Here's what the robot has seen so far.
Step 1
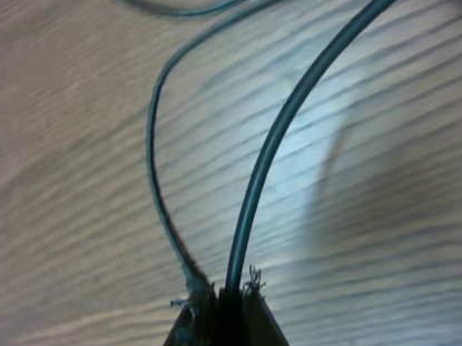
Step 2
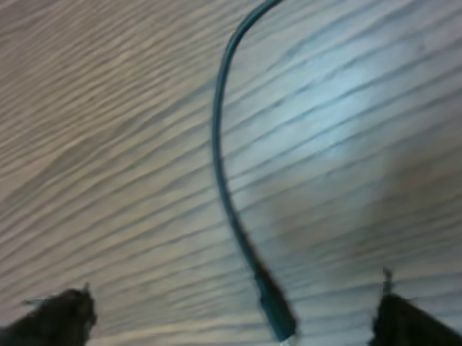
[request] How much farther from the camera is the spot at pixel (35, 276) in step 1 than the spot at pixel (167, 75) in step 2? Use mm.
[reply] 78 millimetres
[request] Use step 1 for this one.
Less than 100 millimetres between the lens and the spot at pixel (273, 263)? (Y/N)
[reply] N
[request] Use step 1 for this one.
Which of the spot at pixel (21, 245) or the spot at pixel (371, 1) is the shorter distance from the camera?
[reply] the spot at pixel (371, 1)
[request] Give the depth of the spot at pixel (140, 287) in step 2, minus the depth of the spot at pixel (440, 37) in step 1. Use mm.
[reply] 37 millimetres
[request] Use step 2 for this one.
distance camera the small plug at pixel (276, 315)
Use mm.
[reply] 184 millimetres
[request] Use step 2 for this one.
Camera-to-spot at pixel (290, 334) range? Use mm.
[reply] 182 millimetres
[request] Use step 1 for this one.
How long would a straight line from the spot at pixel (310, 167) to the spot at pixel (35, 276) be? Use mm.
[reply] 221 millimetres
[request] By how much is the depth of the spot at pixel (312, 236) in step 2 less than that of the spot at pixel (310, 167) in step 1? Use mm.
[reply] 28 millimetres
